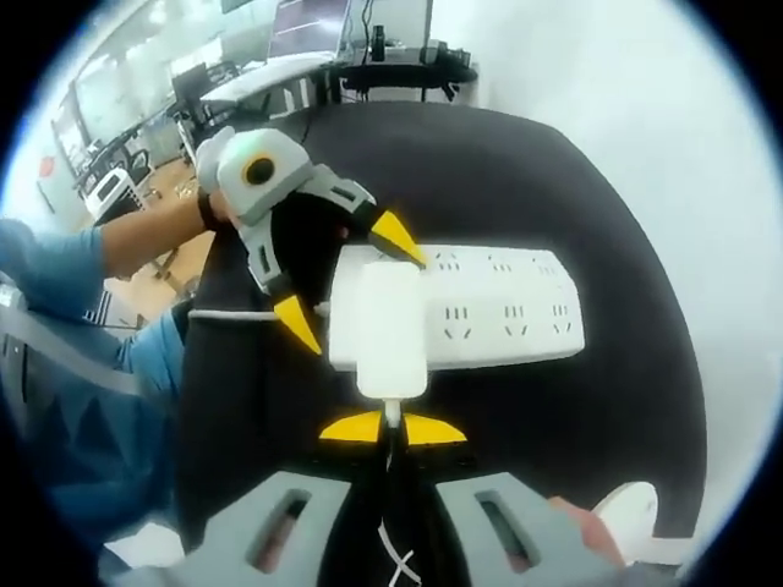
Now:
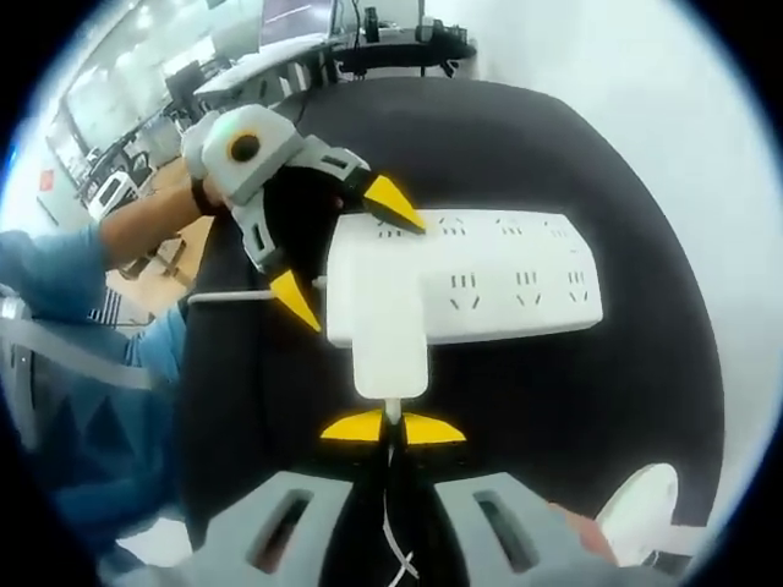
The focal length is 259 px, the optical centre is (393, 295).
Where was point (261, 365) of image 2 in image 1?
[262, 382]
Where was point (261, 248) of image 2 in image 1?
[267, 271]
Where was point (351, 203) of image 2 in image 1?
[356, 234]
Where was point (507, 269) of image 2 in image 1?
[496, 303]
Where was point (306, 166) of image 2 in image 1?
[316, 195]
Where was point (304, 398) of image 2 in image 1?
[304, 415]
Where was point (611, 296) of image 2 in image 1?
[592, 328]
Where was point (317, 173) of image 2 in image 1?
[327, 202]
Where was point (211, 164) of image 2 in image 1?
[225, 183]
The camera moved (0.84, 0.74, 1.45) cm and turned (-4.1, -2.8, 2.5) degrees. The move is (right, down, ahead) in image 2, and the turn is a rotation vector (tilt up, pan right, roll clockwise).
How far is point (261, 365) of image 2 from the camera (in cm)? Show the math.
Match in image 1: (262, 382)
Lens distortion: too large to triangulate
Estimated depth ≈ 17.2 cm
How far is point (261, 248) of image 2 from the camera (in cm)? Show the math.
Match in image 1: (267, 271)
Lens distortion: too large to triangulate
Estimated depth ≈ 17.4 cm
